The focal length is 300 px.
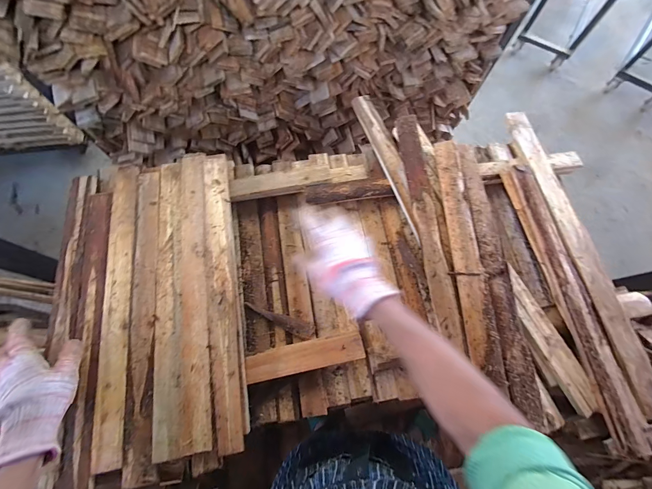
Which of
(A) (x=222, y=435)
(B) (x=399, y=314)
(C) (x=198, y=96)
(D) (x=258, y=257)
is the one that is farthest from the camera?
(C) (x=198, y=96)

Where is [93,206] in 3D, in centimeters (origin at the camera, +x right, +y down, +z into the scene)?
(-42.6, -6.9, 54.7)

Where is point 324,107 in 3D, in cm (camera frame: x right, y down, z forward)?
(-0.5, -55.1, 120.1)

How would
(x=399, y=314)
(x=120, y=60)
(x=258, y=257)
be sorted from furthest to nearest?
(x=120, y=60) > (x=258, y=257) > (x=399, y=314)

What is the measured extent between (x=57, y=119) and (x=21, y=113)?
0.568 ft

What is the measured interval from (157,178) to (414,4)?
1.043m

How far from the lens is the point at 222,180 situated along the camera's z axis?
0.570 meters

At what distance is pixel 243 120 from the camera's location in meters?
1.216

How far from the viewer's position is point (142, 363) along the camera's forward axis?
455mm

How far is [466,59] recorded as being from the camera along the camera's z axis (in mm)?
1248

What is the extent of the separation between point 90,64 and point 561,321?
1.330 metres

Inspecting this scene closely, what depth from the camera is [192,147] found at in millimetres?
1297

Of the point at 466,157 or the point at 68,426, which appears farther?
the point at 466,157

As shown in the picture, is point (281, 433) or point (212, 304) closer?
point (212, 304)

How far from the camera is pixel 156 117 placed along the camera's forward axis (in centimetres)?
113.6

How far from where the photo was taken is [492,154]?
692 millimetres

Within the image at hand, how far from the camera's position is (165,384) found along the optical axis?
0.445m

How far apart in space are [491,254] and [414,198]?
162 millimetres

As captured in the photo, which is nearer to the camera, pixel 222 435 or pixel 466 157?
pixel 222 435

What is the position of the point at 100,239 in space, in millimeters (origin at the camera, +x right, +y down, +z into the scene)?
(-394, -9, 525)

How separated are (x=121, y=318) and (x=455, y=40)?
1.349 metres

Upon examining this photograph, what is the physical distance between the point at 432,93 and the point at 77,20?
128.9 cm

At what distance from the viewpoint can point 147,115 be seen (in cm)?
108.5
